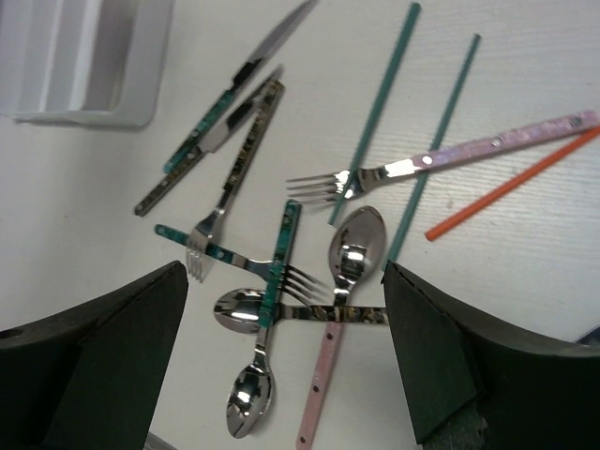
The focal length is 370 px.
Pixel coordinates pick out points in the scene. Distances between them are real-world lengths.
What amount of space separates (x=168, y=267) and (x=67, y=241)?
0.456 meters

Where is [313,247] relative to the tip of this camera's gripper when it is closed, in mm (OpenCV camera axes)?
(18, -1, 171)

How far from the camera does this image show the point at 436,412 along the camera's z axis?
3.70 inches

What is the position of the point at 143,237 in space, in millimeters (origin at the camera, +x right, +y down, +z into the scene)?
(-182, 8, 425)

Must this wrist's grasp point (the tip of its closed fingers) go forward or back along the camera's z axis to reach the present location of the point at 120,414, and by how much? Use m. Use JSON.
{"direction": "back", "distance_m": 0.054}

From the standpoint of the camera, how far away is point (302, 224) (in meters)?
0.328

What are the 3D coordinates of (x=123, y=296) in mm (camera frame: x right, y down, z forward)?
(-49, 18, 102)

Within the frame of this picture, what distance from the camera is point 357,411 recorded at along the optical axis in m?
0.291

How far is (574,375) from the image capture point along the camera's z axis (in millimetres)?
48

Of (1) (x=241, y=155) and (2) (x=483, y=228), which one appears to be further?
(1) (x=241, y=155)

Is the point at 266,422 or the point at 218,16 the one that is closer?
the point at 266,422

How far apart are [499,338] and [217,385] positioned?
1.105 feet

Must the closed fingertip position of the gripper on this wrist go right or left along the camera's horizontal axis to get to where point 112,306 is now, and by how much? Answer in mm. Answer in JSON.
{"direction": "left", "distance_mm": 43}

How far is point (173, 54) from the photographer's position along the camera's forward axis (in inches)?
16.70

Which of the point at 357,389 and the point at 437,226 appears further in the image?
the point at 357,389

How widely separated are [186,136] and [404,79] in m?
0.238

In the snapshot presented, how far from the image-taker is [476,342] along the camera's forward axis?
0.073 m

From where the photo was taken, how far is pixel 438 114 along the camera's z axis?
27.9cm

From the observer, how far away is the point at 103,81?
0.446 meters

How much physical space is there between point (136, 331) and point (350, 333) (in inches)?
8.69

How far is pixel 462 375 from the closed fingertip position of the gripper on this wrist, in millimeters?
83

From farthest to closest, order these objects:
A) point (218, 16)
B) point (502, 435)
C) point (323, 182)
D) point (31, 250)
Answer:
point (31, 250) → point (218, 16) → point (323, 182) → point (502, 435)

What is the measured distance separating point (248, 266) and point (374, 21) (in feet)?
0.795

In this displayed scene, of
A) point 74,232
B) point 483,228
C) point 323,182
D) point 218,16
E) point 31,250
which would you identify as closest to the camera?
point 483,228

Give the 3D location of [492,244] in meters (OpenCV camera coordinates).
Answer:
(0.134, 0.010, 0.255)

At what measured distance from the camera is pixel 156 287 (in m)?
0.117

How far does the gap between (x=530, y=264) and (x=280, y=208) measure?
0.201 meters
